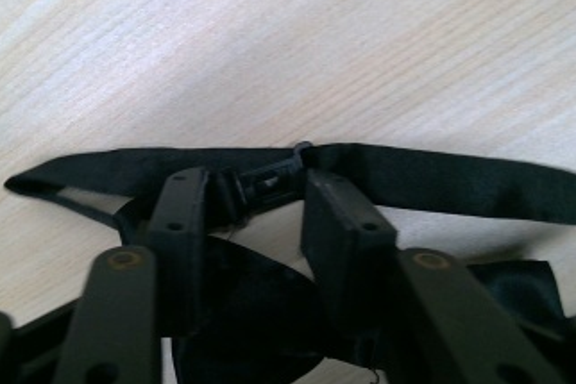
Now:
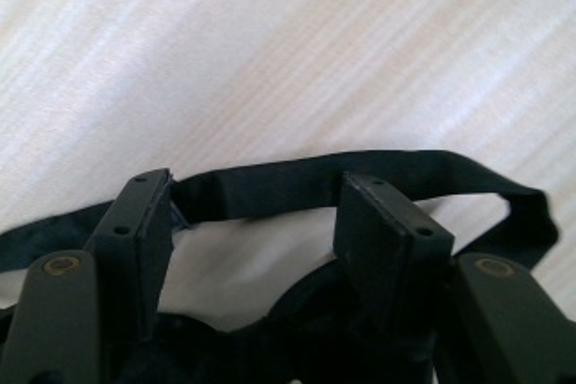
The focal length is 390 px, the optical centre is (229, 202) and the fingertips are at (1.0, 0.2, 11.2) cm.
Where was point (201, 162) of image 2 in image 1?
[341, 125]
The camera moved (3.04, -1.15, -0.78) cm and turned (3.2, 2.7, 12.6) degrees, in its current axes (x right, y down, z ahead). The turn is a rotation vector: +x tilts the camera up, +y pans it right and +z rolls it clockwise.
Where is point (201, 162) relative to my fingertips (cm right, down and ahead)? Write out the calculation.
Match in image 1: (341, 125)
Lens distortion: small
With the camera's turn undone = (341, 125) rotated by (-3.2, -2.7, -12.6) degrees = (304, 128)
Shift in x = 304 - 201 = 103 px
Pixels from centre = 304 - 229 = 75 px
Depth = (focal length × move right - pixels from centre × move ahead) / shift = (390 × 3.04 - 75 × (-0.78)) / 103 = (1185.6 - (-58.5)) / 103 = 1244.1 / 103 = 12.1 cm
Right of the camera = (x - centre x) × depth / focal length = (201 - 229) × 12.1 / 390 = -0.9 cm
Down from the camera = (y - centre y) × depth / focal length = (162 - 202) × 12.1 / 390 = -1.2 cm
From the fingertips = (right, down, depth) - fingertips = (-0.9, -1.2, 12.1) - (1.0, 0.2, 11.2) = (-1.9, -1.4, 0.9) cm
Is that point where the fingertips would close? maybe
